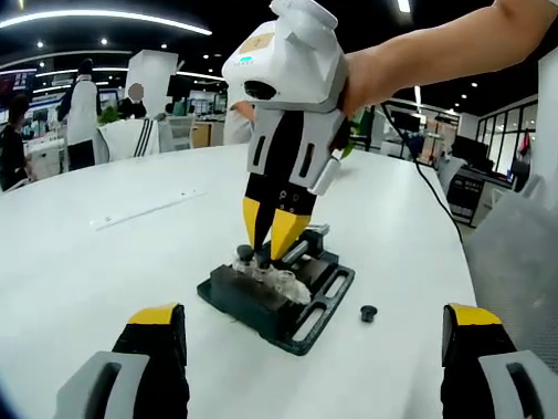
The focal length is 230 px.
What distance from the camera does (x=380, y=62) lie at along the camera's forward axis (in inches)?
6.09

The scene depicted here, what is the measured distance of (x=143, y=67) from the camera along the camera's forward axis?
4079 mm

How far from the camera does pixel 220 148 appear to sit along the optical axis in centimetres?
127.9

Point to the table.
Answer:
[82,272]

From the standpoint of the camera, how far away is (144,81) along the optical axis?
422.9 centimetres

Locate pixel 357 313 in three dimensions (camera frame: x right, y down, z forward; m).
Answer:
(0.087, 0.120, 0.239)

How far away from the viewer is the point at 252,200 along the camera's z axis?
8.50 inches

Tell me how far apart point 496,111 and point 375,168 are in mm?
5814

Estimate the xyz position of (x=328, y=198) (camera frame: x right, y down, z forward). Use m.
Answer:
(0.133, -0.030, 0.617)

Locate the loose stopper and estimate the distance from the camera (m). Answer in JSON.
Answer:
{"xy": [368, 314], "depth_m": 0.223}

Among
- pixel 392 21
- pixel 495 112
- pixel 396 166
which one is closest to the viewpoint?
pixel 396 166

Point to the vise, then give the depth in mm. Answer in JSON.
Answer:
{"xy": [308, 316], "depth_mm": 231}

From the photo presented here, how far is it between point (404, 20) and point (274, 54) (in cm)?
404.2

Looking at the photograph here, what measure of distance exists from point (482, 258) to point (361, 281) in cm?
24.1

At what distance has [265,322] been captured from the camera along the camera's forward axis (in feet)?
0.643

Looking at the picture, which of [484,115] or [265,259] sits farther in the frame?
[484,115]

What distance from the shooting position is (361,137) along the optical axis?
2.024 m

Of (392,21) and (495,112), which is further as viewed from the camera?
(495,112)

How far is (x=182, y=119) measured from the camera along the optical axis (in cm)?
277.9

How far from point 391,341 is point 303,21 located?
287mm
